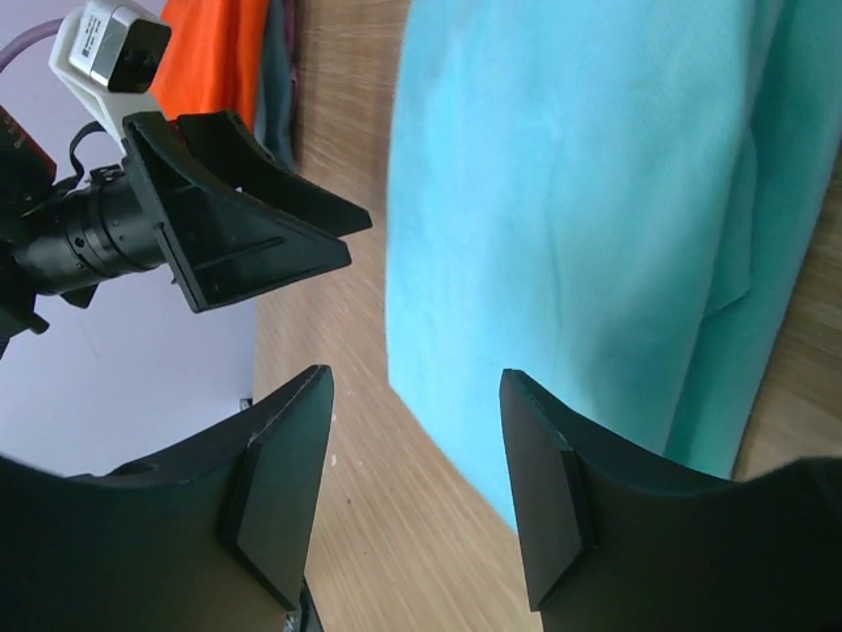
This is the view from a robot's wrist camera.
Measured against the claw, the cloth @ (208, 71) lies left.
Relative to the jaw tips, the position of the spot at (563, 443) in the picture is lower.
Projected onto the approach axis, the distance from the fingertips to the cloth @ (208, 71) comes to 14.7 inches.
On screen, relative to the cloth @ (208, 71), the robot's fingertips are lower.
